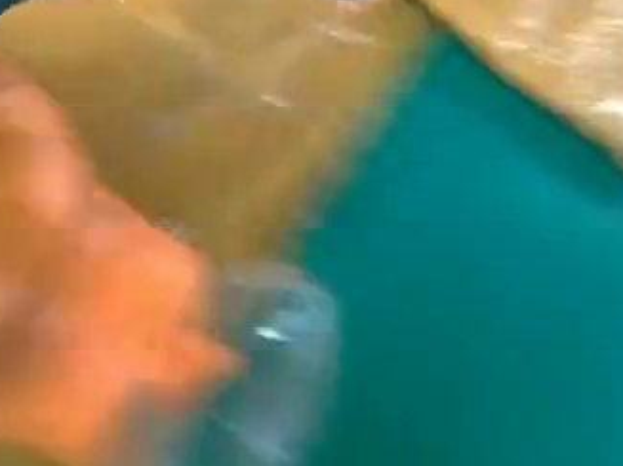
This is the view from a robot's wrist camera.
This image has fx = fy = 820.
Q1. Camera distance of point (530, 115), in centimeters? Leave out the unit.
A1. 23.6

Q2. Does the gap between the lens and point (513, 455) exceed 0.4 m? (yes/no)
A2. No

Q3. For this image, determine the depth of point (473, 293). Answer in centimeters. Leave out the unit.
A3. 21.2

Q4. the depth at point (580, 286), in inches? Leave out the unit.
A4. 8.8

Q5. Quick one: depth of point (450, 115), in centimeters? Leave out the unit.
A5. 22.7

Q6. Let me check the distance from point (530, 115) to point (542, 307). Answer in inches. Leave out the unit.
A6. 2.1

